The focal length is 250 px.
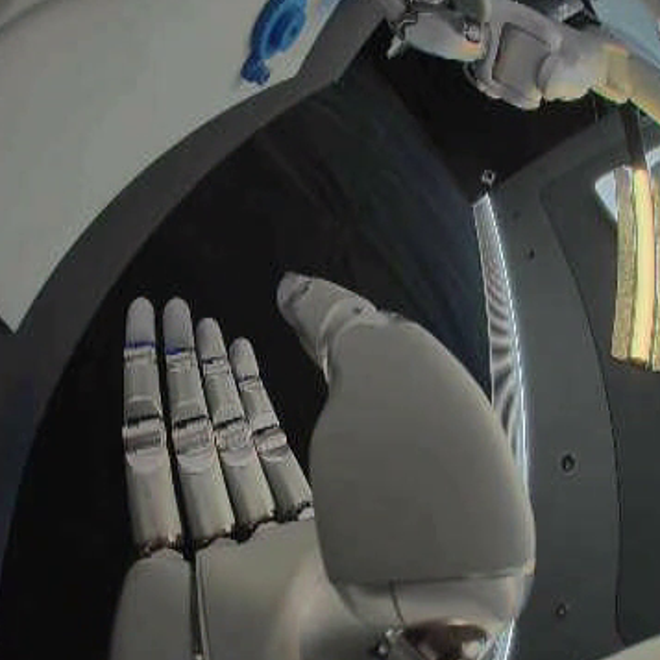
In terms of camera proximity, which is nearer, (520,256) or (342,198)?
(342,198)

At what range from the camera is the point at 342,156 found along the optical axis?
115.6 centimetres

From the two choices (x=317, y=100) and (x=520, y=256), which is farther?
(x=520, y=256)

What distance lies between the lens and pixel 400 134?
1.653 metres

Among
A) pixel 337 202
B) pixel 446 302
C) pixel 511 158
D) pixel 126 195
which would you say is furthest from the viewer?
pixel 511 158

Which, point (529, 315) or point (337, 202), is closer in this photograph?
point (337, 202)

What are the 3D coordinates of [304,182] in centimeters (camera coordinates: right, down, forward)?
(-10.2, -48.4, 95.8)

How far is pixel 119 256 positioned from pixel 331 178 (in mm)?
1030

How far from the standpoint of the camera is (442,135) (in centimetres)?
200.5

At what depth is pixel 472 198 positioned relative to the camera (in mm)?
2314

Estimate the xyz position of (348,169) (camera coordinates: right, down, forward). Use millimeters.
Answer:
(92, -638, 1152)

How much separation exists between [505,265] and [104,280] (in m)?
2.383

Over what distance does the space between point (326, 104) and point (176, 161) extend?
1.359 metres

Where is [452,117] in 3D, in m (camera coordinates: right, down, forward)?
(1.100, -1.584, 1.859)

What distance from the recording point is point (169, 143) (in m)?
0.153

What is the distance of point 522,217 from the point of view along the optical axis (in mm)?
1739

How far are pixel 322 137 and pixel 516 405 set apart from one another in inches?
68.88

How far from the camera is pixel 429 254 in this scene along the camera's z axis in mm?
1393

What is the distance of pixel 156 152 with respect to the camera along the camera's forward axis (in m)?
0.145

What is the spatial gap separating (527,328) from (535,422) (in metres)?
0.552

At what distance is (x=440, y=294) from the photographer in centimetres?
135.4

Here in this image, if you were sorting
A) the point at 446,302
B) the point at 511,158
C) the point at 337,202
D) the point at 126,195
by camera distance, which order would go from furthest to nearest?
1. the point at 511,158
2. the point at 446,302
3. the point at 337,202
4. the point at 126,195

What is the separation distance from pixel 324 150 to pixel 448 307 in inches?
37.59
